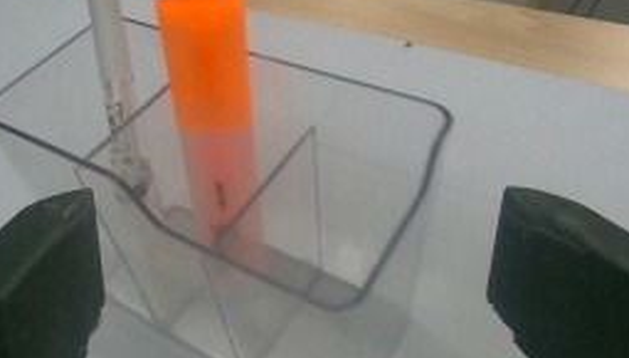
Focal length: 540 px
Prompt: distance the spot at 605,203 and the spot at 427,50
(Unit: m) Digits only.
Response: 0.139

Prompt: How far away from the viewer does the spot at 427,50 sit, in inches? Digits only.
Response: 13.4

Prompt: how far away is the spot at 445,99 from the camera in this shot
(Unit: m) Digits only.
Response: 0.309

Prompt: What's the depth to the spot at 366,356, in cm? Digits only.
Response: 20.1

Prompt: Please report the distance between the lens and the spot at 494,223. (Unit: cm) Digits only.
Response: 24.8

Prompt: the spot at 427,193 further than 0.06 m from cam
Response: yes

